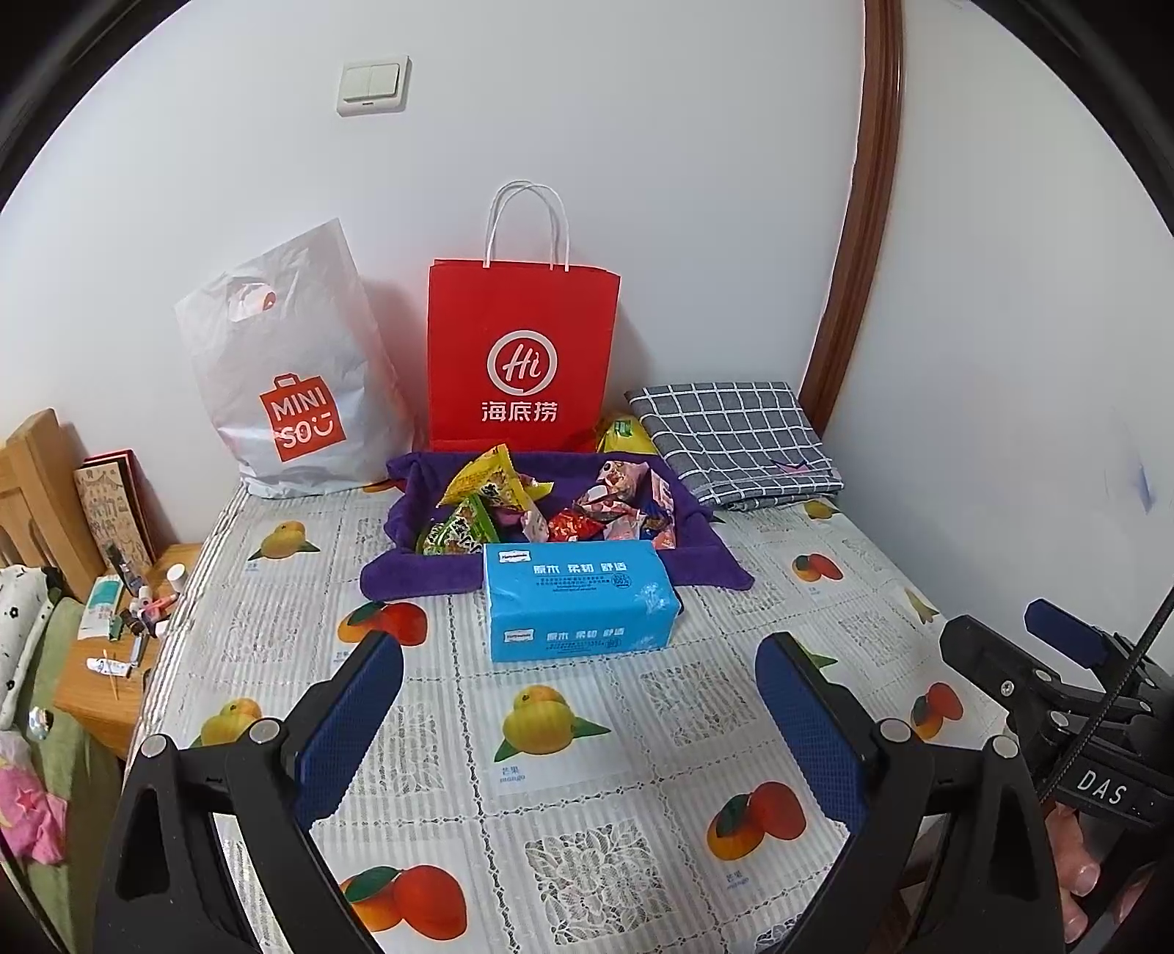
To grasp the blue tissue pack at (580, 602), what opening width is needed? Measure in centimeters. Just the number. 10
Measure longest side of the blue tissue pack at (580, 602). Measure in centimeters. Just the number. 15
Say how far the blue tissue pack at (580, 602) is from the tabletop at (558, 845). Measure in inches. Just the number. 7
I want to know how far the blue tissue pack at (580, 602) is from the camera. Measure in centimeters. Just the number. 34
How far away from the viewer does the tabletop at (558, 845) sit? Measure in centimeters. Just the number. 23
